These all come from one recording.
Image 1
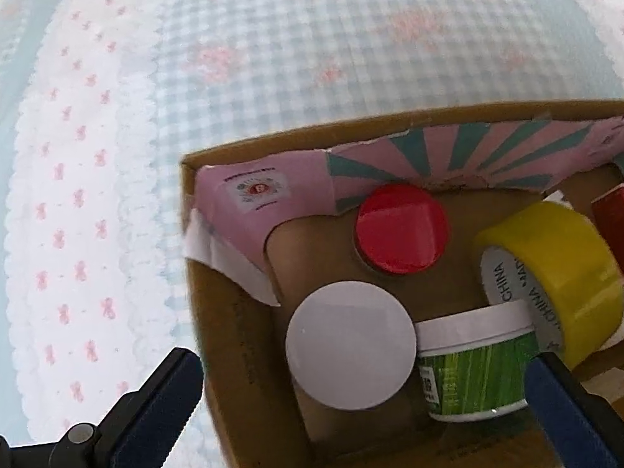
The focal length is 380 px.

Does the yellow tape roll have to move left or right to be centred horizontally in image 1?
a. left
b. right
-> a
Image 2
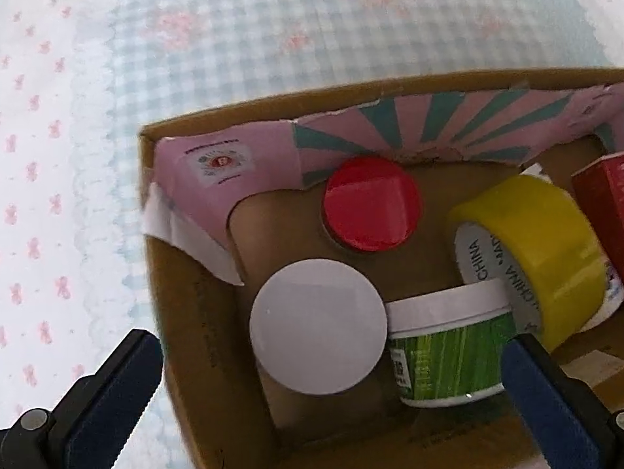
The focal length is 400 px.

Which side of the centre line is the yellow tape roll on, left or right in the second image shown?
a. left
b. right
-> b
